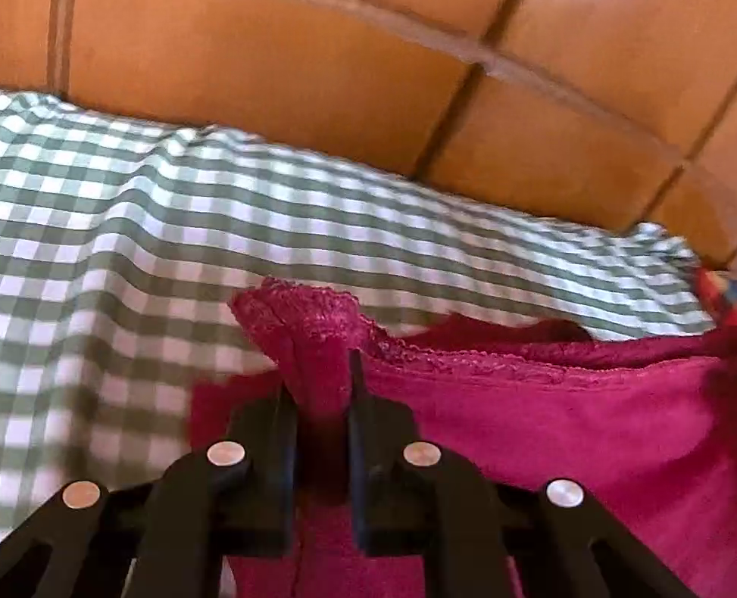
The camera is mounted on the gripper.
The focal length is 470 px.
I'd like to know which is nearer the camera: the spot at pixel [74, 213] or the spot at pixel [107, 120]. The spot at pixel [74, 213]
Could you figure out which of the spot at pixel [75, 385] and the spot at pixel [120, 200] is farther away? The spot at pixel [120, 200]
Tell me how far into the scene the spot at pixel [238, 337] sits, measured from the camera. 25.7 cm
Measure the spot at pixel [89, 501] to the spot at pixel [238, 337], straight line. 20.0 cm
